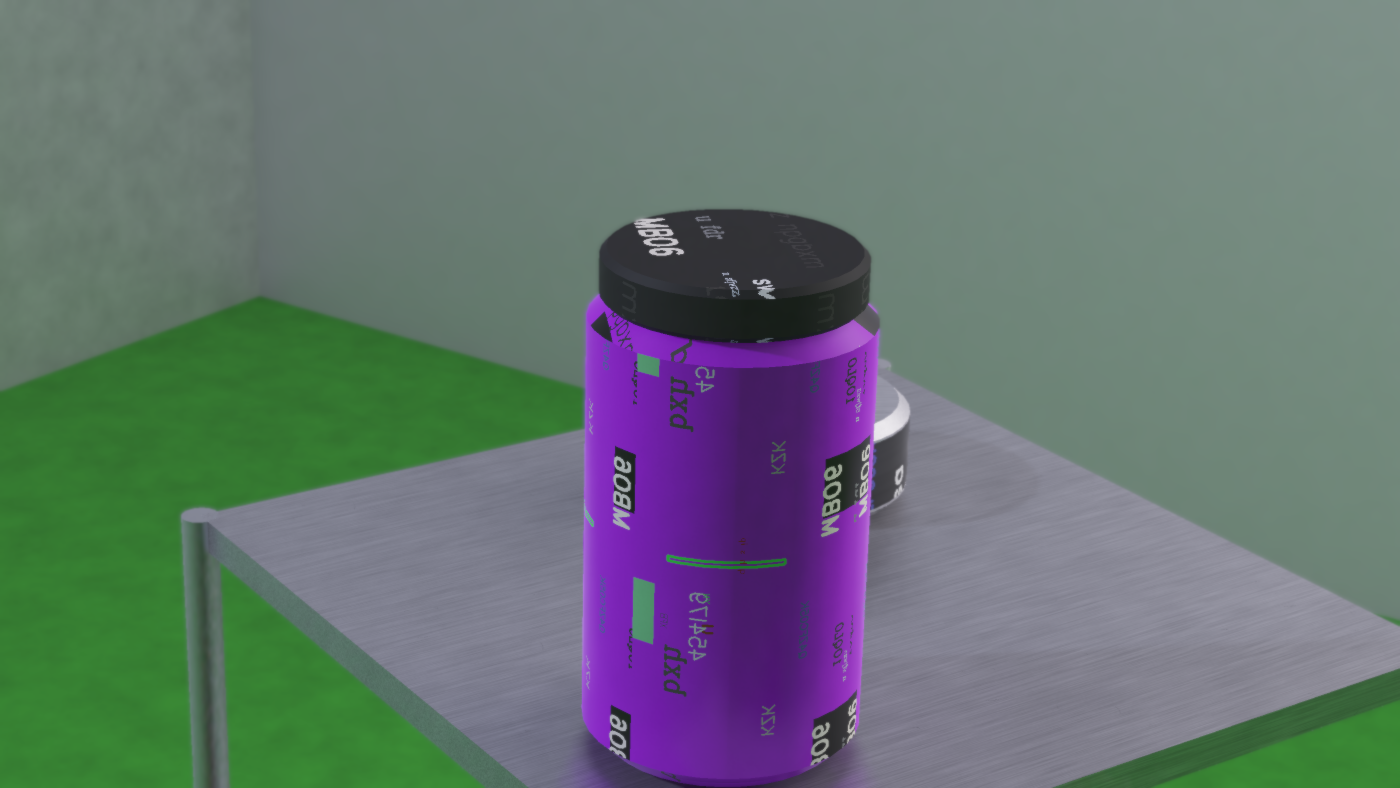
<question>Can you tell how far the point at [642, 150] is from the camera? Answer in m. Number only.</question>
<answer>4.19</answer>
<question>Can you tell how far the point at [955, 57] is from the camera? Answer in m. Number only.</question>
<answer>3.82</answer>
<question>what is distance between the point at [744, 219] and the point at [642, 150]
Answer in m. Number only.</question>
<answer>3.43</answer>
<question>Order the point at [987, 304] and the jar at [727, 494] by distance to the camera: which is closest?</question>
<answer>jar at [727, 494]</answer>
